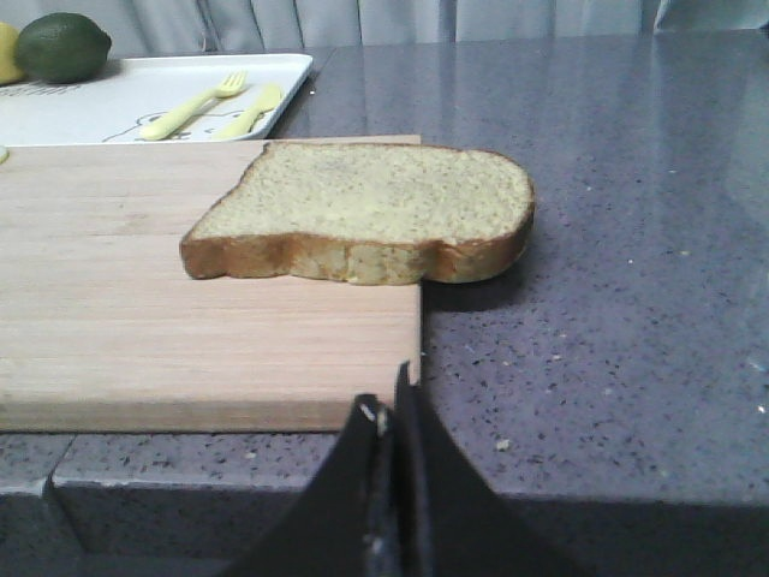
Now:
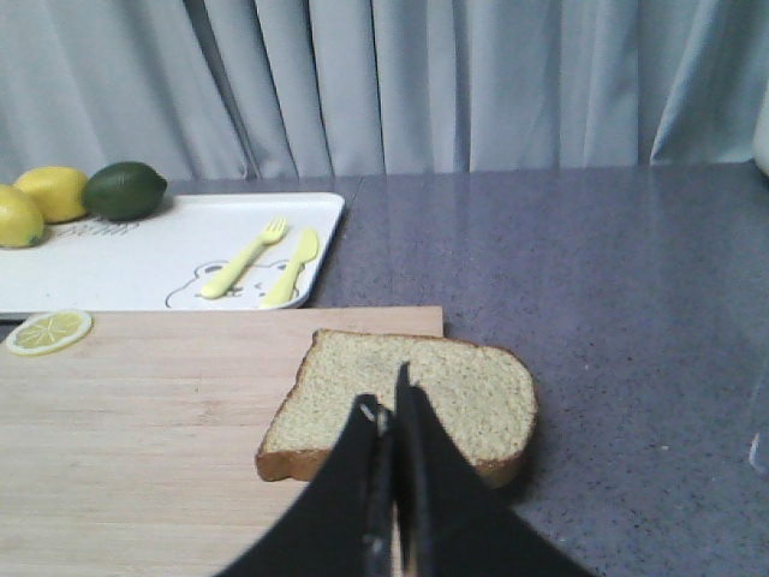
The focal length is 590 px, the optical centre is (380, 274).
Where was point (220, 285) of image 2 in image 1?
[163, 127]
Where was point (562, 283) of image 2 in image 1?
[560, 122]
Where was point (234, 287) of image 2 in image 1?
[181, 132]
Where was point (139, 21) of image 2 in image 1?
out of view
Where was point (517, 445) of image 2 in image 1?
[508, 228]
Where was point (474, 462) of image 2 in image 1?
[454, 241]
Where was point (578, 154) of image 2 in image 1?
[575, 26]
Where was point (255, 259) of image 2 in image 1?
[207, 109]
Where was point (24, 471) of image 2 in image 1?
out of view
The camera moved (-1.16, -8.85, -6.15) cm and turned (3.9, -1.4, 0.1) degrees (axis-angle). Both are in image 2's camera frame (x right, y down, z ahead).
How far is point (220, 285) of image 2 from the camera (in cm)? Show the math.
In image 1: (163, 127)
Lens distortion: small
Corrected for the turn = (163, 127) rotated by (-3.9, 1.4, -0.1) degrees = (182, 170)
Parallax in y = 170 - 285 = -115 px
Pixels from centre = 170 - 274 = -104 px
Depth = (focal length × move down - pixels from centre × move ahead) / parallax = (590 × (-8.85) - (-104) × (-6.15)) / (-115) = (-5221.5 - 639.6) / (-115) = -5861.1 / (-115) = 51.0 cm
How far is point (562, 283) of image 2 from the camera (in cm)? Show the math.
In image 1: (560, 122)
Lens distortion: small
Corrected for the turn = (560, 122) rotated by (-3.9, 1.4, -0.1) degrees = (573, 163)
Parallax in y = 163 - 283 = -120 px
Pixels from centre = 163 - 274 = -111 px
Depth = (focal length × move down - pixels from centre × move ahead) / parallax = (590 × (-8.85) - (-111) × (-6.15)) / (-120) = (-5221.5 - 682.65) / (-120) = -5904.15 / (-120) = 49.2 cm
